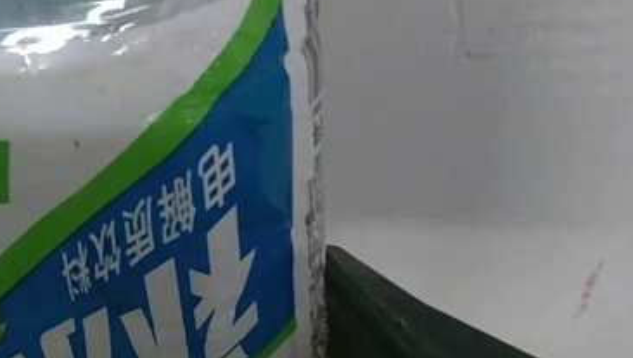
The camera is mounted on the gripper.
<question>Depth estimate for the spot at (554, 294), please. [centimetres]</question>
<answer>It's roughly 19.5 cm from the lens.</answer>
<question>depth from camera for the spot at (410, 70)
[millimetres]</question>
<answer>I'd estimate 163 mm.</answer>
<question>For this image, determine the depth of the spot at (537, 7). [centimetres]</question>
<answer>Close to 16.0 cm.</answer>
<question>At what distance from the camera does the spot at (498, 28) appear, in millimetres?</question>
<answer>Around 161 mm.</answer>
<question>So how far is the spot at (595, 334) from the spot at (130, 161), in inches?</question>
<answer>About 6.1 in apart.</answer>
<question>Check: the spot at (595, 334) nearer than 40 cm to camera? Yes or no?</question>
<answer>yes</answer>
